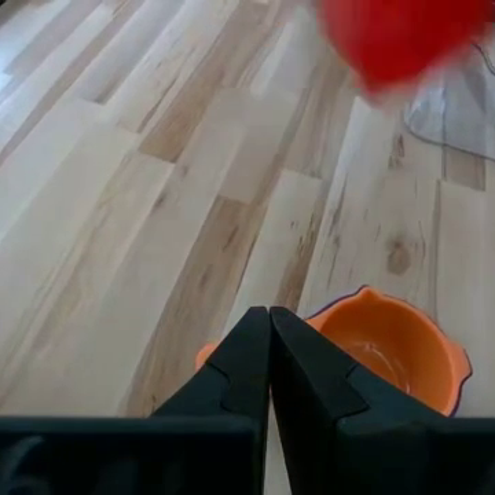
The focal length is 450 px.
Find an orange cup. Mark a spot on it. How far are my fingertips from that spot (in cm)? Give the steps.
Where the fingertips would meet: pixel (272, 329), depth ≈ 11.0 cm
Orange cup: pixel (382, 330), depth ≈ 26.8 cm
Forward = object depth - fingertip depth = 26.8 - 11.0 = 15.8 cm
Right of the fingertips ≈ 8.1 cm
Down from the fingertips ≈ 2.8 cm
Total distance = √(forward² + right² + down²) = √(15.8² + 8.1² + 2.8²) = 18.0 cm
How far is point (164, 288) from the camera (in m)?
0.320
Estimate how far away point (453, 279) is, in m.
0.342
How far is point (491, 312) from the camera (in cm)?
32.9
